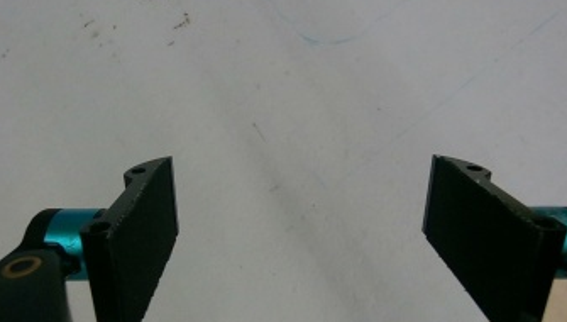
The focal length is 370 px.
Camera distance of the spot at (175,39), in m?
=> ~0.26 metres.
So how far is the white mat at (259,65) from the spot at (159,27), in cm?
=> ~8 centimetres.
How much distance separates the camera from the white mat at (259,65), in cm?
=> ~26 centimetres.
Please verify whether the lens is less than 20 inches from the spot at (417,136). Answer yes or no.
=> Yes.
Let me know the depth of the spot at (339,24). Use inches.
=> ~10 inches.
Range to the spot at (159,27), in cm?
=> ~26 centimetres.
